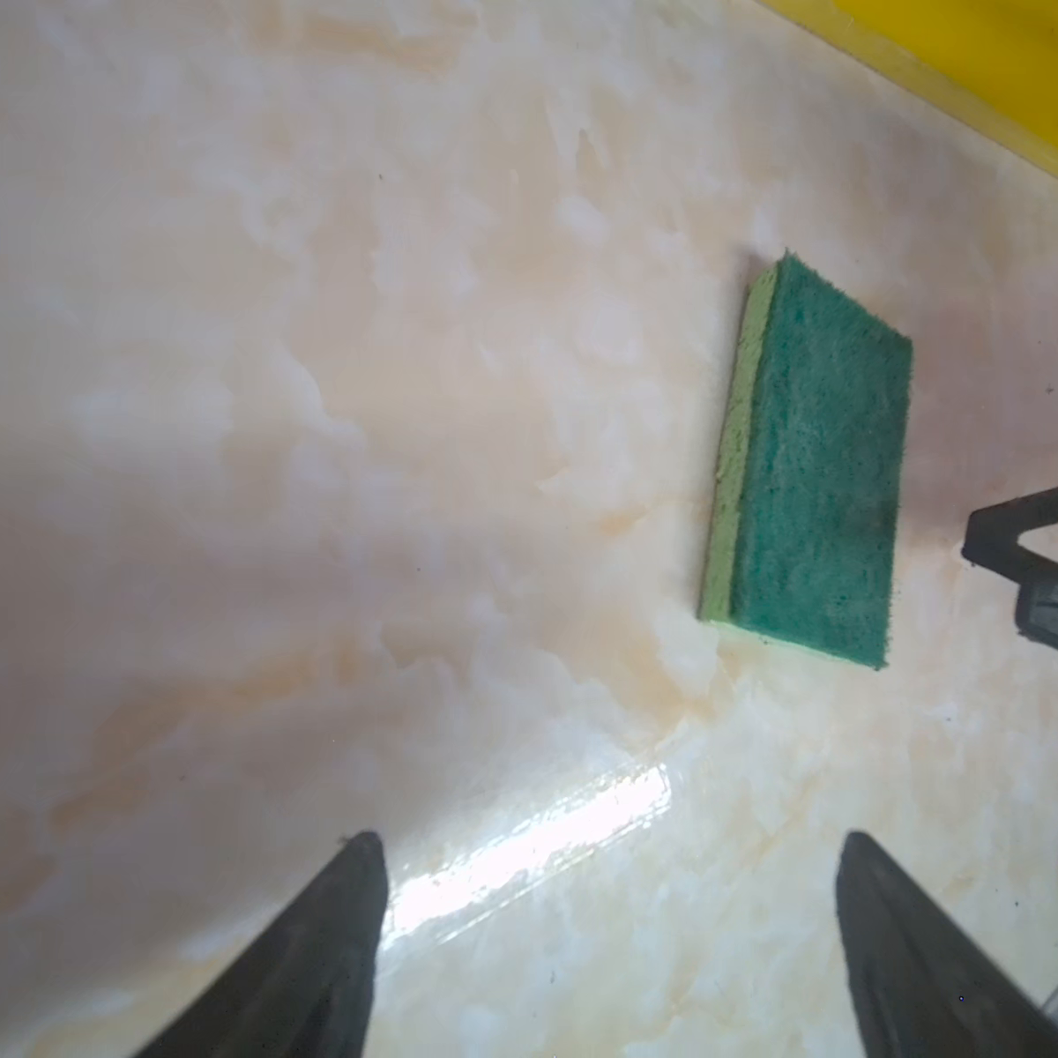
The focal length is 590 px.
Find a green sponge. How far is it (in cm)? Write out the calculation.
Position in the image: (819, 394)
Edge pixels: (791, 642), (836, 289)
Apparent size = √((836 - 791)² + (642 - 289)²) = 356 px
True size ≈ 11.4 cm
Distance from the camera = focal length · true size / apparent size = 590 · 11.4 / 356 = 18.9 cm
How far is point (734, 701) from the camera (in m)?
0.191
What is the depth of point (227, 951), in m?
0.119
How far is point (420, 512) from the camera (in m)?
0.146
